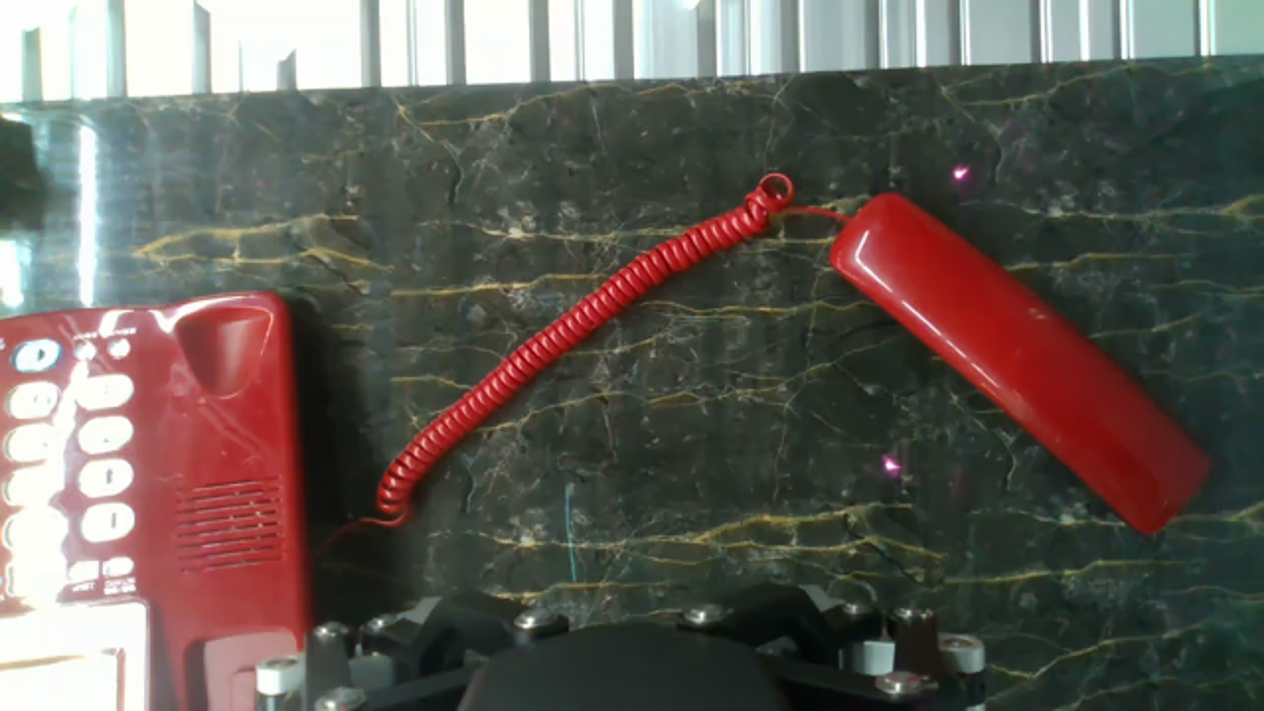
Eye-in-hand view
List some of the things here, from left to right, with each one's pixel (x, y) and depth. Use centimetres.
- red telephone handset: [149, 455]; 38.6 cm
- red coiled cord: [775, 194]; 41.6 cm
- red telephone handset: [964, 307]; 39.6 cm

